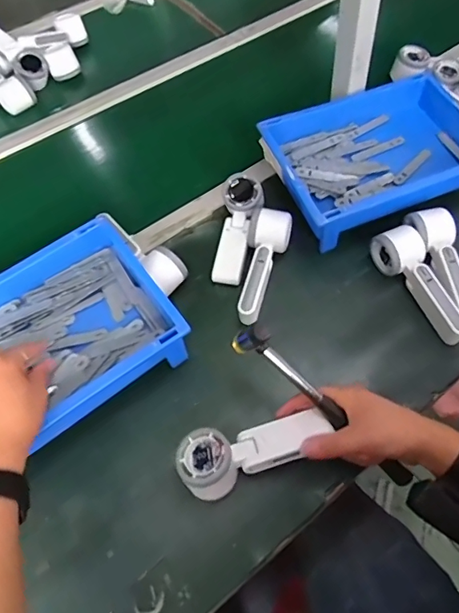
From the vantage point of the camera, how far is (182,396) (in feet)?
1.917

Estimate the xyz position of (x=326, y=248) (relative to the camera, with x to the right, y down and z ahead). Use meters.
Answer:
(0.140, -0.085, 0.649)

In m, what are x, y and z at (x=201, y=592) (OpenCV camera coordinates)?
(-0.027, 0.288, 0.502)

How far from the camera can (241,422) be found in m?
0.566

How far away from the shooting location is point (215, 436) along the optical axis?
0.506m

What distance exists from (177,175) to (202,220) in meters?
0.495

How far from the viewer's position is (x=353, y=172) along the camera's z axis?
0.666m

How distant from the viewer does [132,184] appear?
1149mm

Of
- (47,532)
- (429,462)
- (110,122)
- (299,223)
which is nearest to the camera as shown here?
(429,462)

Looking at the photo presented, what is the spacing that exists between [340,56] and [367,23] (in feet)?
0.217

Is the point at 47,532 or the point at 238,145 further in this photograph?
the point at 238,145

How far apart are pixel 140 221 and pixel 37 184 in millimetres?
254

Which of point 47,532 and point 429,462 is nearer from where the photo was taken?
point 429,462

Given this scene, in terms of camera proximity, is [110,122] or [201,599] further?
[110,122]

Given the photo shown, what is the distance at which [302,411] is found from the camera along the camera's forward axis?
51.5cm

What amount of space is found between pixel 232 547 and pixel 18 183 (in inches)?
34.93

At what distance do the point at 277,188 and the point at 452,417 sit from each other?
1.696 ft

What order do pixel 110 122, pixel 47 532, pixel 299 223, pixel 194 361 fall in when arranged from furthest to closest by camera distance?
pixel 110 122 → pixel 299 223 → pixel 194 361 → pixel 47 532

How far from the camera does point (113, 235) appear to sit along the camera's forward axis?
0.591 m

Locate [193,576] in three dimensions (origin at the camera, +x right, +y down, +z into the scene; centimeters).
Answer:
(-3.6, 27.6, 50.9)

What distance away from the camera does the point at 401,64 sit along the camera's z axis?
814mm

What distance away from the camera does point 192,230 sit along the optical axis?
0.700 m

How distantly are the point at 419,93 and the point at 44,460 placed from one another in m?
0.757
